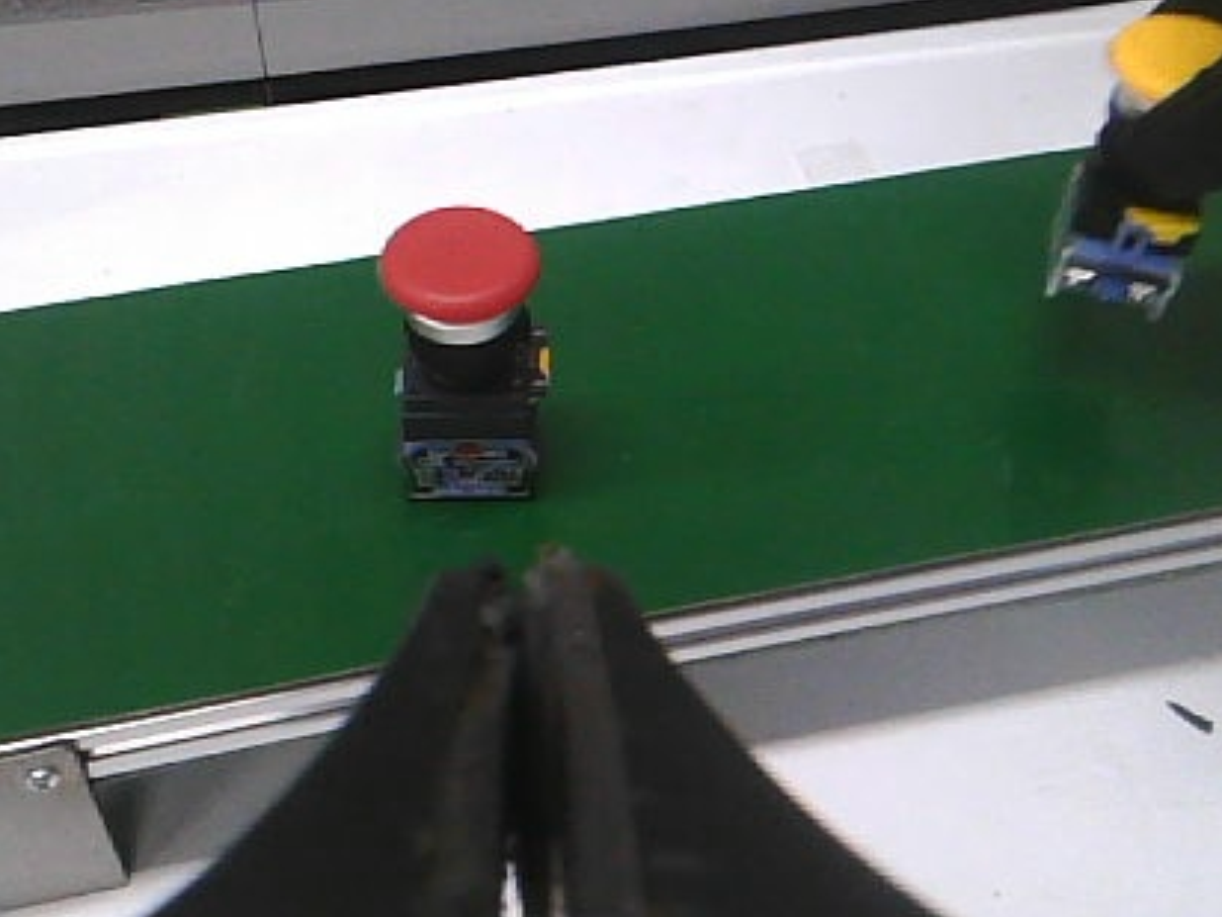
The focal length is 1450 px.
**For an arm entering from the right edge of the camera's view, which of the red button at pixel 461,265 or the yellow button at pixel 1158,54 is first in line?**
the yellow button

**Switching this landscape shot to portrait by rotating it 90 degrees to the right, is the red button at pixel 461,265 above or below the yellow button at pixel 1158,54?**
above

